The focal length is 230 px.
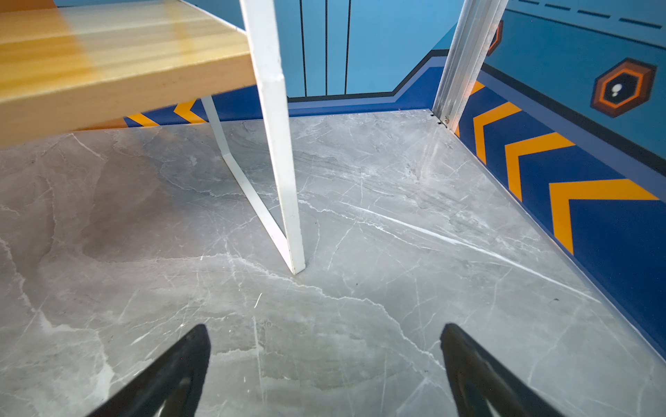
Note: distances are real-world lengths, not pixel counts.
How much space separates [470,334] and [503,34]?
0.388 m

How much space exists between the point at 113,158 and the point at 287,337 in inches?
13.33

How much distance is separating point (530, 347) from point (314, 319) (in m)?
0.158

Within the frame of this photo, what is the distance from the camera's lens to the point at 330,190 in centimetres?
28.0

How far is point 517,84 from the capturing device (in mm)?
322

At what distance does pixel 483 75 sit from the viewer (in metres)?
0.378

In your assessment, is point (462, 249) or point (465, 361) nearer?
point (465, 361)

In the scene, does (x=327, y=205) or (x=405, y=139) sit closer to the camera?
(x=327, y=205)

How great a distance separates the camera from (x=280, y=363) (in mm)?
162

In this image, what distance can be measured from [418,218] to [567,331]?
0.133 metres

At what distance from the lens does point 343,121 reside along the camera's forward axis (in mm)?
395

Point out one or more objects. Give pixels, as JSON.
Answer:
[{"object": "shelf leg", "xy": [281, 144]}]

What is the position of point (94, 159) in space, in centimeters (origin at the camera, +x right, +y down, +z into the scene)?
(-31.6, -5.3, 32.1)

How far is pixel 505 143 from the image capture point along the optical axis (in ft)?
1.143

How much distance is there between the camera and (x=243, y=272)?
0.684 ft

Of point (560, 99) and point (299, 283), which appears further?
point (560, 99)

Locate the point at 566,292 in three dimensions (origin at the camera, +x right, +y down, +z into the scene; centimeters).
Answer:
(20.2, 7.1, 19.5)

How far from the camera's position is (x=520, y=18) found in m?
0.312
